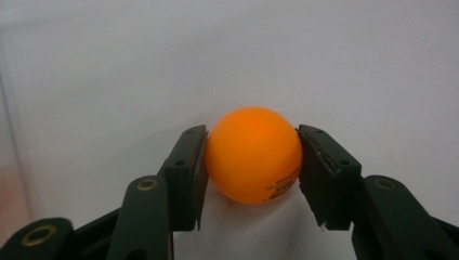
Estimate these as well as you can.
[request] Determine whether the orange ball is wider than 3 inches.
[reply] no
